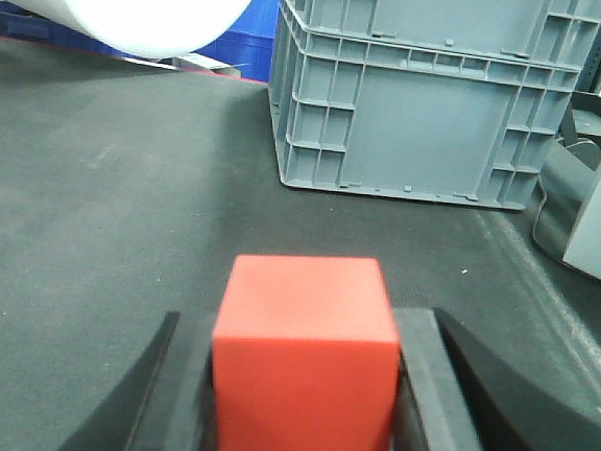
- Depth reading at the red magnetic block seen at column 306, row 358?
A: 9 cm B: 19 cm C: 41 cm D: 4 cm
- A
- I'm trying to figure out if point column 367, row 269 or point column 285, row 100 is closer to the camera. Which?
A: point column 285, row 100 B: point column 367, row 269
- B
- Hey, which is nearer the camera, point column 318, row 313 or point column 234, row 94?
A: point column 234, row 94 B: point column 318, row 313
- B
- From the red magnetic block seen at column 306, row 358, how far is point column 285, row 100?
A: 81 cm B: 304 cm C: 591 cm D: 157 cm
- A
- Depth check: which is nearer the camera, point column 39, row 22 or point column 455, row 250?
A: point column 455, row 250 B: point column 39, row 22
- A
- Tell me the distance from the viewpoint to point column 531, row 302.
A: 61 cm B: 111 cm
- A
